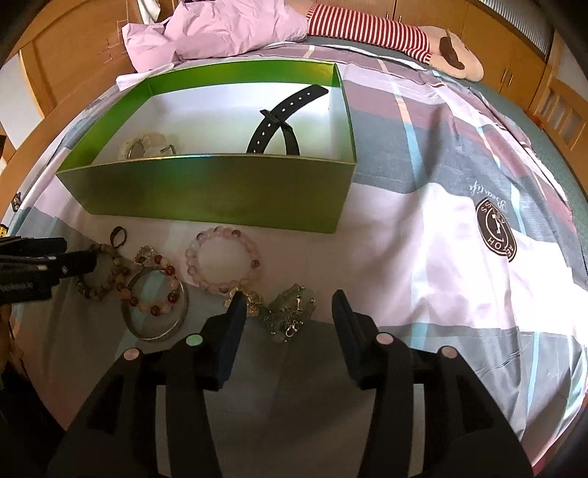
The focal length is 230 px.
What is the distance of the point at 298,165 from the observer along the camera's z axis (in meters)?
0.118

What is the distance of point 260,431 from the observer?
0.103 m

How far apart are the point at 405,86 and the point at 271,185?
1.486 feet

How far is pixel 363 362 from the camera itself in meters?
0.068

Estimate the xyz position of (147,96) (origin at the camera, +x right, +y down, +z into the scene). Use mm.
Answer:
(-215, -214, 238)

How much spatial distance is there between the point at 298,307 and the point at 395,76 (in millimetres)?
559

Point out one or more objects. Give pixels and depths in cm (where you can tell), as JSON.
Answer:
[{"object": "patterned bedspread", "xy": [434, 228], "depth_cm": 16.5}, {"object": "metal bangle", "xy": [160, 336]}, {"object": "green box", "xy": [221, 191], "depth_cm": 14.3}, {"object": "black strap", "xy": [283, 118], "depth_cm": 12.6}, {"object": "pink bead bracelet", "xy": [224, 263]}]

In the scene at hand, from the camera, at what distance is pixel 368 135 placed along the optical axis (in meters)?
0.246

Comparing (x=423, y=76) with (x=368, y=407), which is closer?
(x=368, y=407)

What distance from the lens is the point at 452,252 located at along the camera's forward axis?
0.161 meters

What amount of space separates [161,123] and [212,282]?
269 millimetres

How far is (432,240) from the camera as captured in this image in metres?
0.163

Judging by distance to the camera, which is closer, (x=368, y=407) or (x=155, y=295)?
(x=368, y=407)

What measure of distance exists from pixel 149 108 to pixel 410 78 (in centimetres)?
57.1

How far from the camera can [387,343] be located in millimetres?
71

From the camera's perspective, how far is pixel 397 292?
0.149 metres

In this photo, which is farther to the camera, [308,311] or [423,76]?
[423,76]

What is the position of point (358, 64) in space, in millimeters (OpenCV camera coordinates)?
(167, -429, 416)
